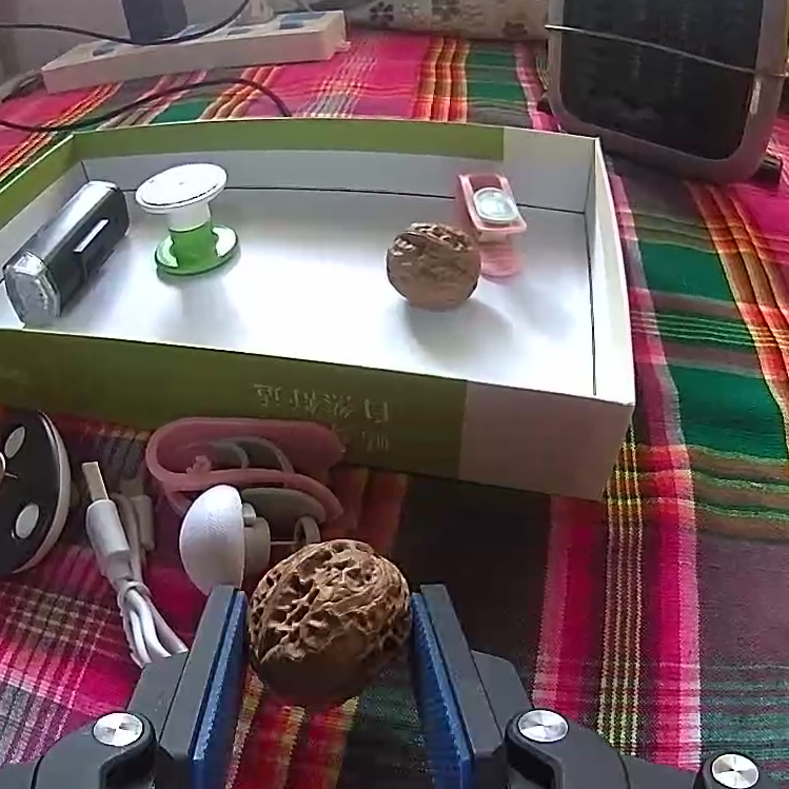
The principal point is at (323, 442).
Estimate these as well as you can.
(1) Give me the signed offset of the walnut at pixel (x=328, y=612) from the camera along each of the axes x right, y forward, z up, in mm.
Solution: (1, 104, -28)
